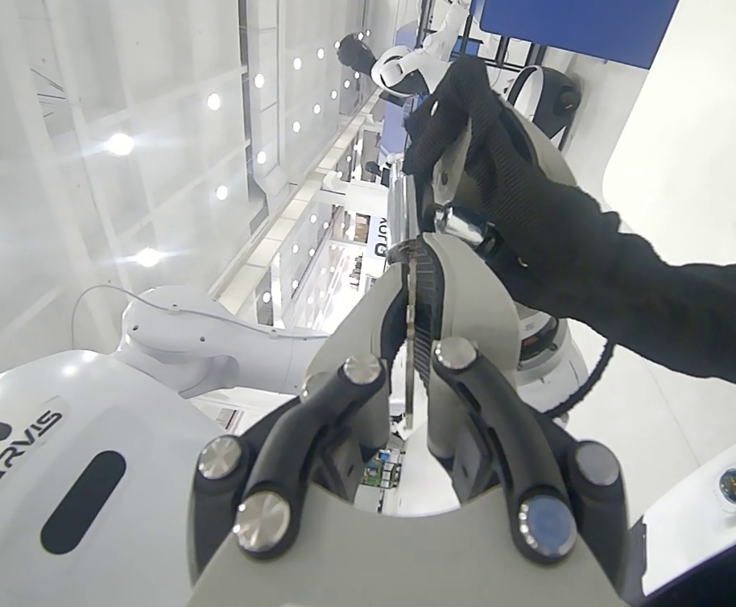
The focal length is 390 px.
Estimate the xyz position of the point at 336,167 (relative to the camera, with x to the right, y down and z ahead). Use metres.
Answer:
(-0.445, -2.163, 6.068)

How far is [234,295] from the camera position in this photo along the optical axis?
16.237ft

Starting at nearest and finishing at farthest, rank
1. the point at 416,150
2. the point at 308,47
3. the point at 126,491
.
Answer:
the point at 416,150 → the point at 126,491 → the point at 308,47

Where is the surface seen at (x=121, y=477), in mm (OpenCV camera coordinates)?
(-177, 127, 297)

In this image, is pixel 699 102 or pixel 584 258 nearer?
pixel 584 258

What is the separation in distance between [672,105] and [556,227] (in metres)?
0.490

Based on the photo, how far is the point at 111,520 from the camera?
277mm

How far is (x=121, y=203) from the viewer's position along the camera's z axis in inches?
147.55

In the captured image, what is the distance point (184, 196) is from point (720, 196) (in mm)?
4816

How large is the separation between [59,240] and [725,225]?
164.42 inches

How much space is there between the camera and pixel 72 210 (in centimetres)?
333.2

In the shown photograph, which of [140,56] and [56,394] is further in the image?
[140,56]

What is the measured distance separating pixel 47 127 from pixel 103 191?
684 millimetres

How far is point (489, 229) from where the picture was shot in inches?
5.68

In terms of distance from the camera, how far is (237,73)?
454.3cm

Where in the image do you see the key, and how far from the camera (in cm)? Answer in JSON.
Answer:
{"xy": [410, 329], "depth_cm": 11.5}

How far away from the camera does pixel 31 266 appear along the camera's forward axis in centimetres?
312.4

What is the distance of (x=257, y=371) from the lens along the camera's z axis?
1.689 ft
